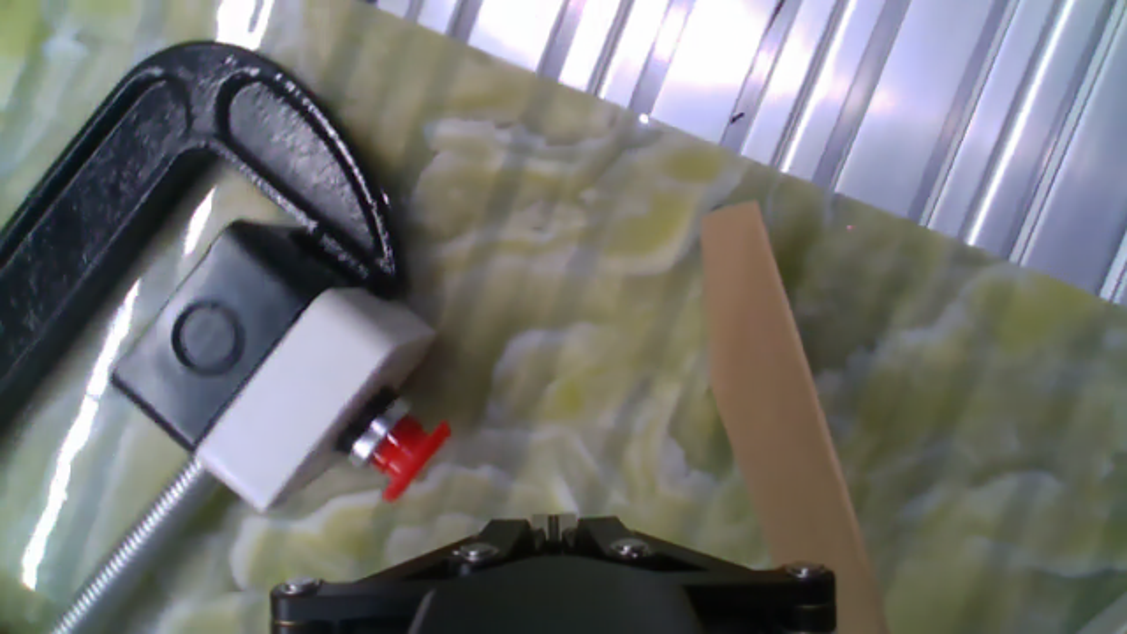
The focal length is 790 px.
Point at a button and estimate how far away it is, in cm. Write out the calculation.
Location: (208, 331)
Edges: (207, 303), (207, 374)
Apparent size = 374 − 303 = 71 px
True size ≈ 2.3 cm
Depth = focal length × true size ÷ apparent size = 790 × 2.3 ÷ 71 = 25.6 cm
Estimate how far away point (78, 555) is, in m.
0.340
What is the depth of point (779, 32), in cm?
31.7
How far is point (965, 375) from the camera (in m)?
0.319
